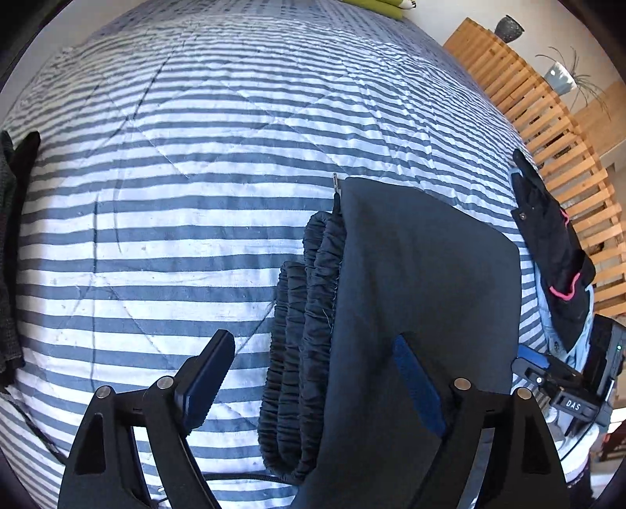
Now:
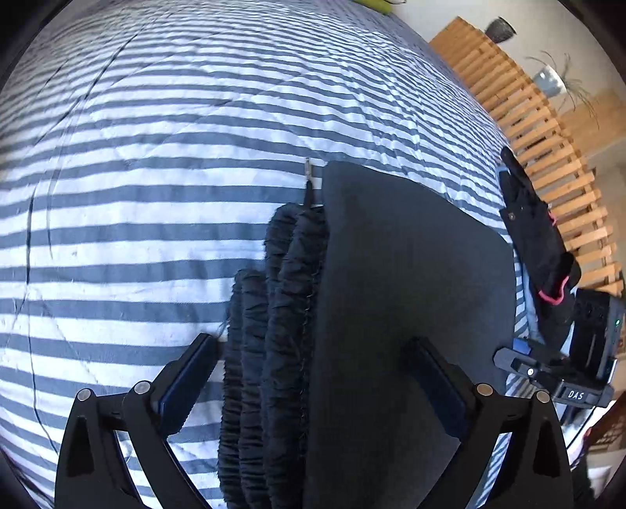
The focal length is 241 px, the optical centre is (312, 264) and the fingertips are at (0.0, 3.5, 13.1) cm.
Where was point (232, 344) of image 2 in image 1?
[278, 318]
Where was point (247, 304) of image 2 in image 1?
[291, 286]
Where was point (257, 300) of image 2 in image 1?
[299, 283]
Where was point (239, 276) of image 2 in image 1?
[284, 266]
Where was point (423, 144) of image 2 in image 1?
[435, 154]
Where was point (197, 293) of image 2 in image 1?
[251, 279]
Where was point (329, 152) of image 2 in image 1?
[352, 167]
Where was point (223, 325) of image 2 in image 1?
[271, 304]
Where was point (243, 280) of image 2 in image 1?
[288, 269]
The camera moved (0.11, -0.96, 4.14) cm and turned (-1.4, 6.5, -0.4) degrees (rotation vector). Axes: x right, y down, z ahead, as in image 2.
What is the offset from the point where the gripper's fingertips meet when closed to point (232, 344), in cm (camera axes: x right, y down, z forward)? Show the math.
Same point in image 1: (278, 318)
Lens distortion: too large to triangulate
Depth by eye: about 11.4 cm
Right of the camera: about -4.1 cm
Down from the camera: about 4.1 cm
Offset = (right, down, depth) - fingertips = (-4.1, 4.1, 11.4) - (0.0, 3.5, 13.1) = (-4.1, 0.6, -1.7) cm
Between the fingers? maybe
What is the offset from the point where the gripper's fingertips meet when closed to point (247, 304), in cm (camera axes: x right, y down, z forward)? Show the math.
Same point in image 1: (291, 286)
Lens distortion: small
With the camera's turn undone = (291, 286) rotated by (1.4, -6.5, 0.4) degrees = (263, 280)
Parallax in y = 280 - 304 = -24 px
Pixels from centre = 280 - 264 = 16 px
Depth = (focal length * move down - pixels from centre * move ahead) / parallax = (241 * (-0.96) - 16 * 4.14) / (-24) = (-231.36 - 66.24) / (-24) = -297.6 / (-24) = 12.4 cm
Right of the camera: about -3.5 cm
Down from the camera: about 2.1 cm
Offset = (right, down, depth) - fingertips = (-3.5, 2.1, 12.4) - (0.0, 3.5, 13.1) = (-3.5, -1.4, -0.7) cm
Between the fingers? maybe
